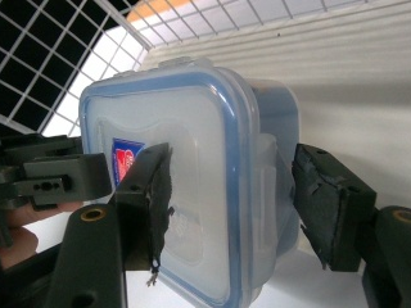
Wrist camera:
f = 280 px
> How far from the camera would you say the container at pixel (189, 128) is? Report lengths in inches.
Roughly 3.6 in
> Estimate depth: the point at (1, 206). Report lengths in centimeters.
Roughly 14.5 cm
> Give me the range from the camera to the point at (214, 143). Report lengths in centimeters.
Roughly 8.4 cm
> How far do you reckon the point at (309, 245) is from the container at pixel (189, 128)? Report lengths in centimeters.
Roughly 9.7 cm
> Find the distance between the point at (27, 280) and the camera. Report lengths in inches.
Roughly 2.4 in
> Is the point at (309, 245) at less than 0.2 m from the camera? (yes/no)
Yes
